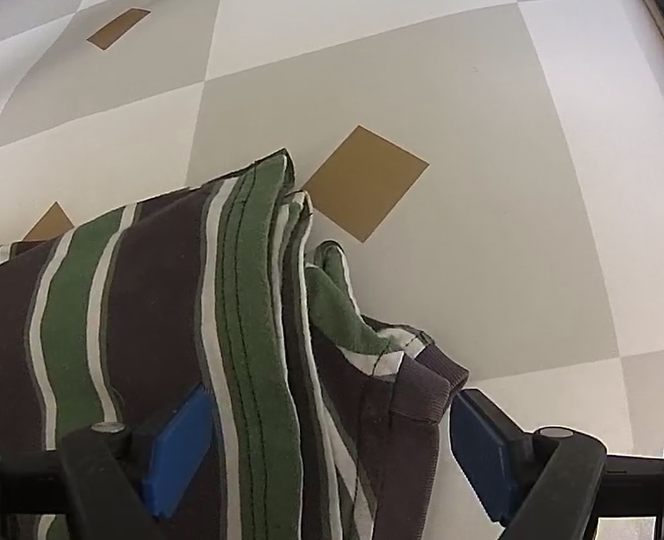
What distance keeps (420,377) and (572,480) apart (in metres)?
0.110

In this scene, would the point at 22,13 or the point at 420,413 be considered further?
the point at 22,13

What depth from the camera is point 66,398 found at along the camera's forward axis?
221 mm

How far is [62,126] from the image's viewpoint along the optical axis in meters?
0.359

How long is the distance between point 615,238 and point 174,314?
0.161 metres

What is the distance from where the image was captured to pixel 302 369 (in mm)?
195

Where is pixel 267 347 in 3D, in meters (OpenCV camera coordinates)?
(-0.021, 0.025, 0.196)

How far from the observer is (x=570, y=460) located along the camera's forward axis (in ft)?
0.277

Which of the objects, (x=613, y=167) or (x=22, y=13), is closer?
(x=613, y=167)

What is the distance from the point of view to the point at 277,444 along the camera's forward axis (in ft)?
0.619

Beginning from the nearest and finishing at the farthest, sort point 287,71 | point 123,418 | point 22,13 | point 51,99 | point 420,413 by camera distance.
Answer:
point 420,413 < point 123,418 < point 287,71 < point 51,99 < point 22,13

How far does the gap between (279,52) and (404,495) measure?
9.55 inches

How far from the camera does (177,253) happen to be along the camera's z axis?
23.0 cm

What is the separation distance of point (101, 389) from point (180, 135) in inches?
6.09

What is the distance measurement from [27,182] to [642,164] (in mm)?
332

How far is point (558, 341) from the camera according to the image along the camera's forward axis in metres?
0.200

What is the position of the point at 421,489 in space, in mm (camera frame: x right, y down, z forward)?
(28, 68, 182)

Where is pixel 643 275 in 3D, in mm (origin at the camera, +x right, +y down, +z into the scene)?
(110, 3, 200)

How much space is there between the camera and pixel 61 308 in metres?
0.229

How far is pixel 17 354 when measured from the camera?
0.748 ft

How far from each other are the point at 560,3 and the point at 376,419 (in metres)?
0.227

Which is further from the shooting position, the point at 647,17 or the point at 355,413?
the point at 647,17

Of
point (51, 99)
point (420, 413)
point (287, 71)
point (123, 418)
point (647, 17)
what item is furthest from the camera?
point (51, 99)
